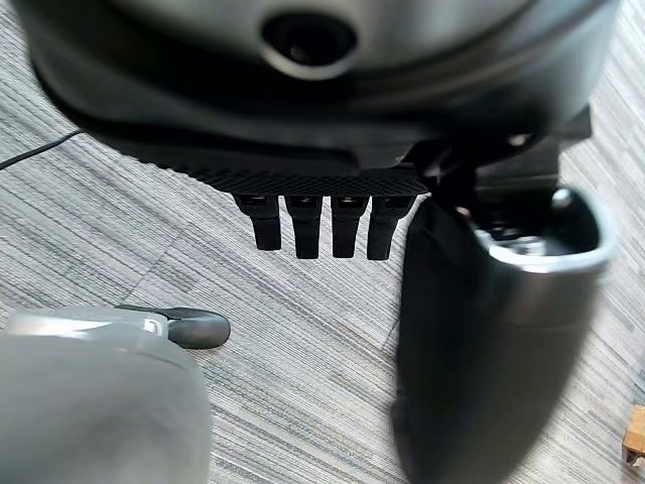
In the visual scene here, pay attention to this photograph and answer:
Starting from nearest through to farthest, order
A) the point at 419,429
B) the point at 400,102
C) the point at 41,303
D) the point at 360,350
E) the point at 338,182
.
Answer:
the point at 400,102 → the point at 338,182 → the point at 419,429 → the point at 41,303 → the point at 360,350

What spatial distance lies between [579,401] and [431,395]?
108.7 centimetres

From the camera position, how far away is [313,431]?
63.8 cm

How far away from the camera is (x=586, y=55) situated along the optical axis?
71 mm

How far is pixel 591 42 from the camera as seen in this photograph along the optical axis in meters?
0.070

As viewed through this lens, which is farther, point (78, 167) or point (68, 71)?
point (78, 167)

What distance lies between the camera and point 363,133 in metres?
0.065

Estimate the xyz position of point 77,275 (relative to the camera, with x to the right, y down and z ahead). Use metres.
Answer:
(-0.444, 0.037, 0.521)

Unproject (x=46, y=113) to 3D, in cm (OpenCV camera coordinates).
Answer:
(-51.0, -24.7, 53.1)

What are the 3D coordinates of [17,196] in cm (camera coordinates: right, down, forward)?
(-52.6, -9.5, 49.6)

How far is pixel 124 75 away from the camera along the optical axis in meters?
0.060

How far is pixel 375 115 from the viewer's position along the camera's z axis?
63 mm

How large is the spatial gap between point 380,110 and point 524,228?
67 mm

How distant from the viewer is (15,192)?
49.5cm

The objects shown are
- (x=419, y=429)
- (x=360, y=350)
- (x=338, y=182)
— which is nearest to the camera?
(x=338, y=182)

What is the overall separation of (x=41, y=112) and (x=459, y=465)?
77.3 centimetres

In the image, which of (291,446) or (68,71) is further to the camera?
(291,446)

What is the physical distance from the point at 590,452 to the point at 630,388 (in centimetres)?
26.0

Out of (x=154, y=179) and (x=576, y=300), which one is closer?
(x=576, y=300)

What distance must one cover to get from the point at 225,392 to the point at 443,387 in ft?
1.864

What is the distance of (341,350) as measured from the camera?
0.665m

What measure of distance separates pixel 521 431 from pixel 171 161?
149 mm

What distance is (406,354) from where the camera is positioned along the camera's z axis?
0.426ft
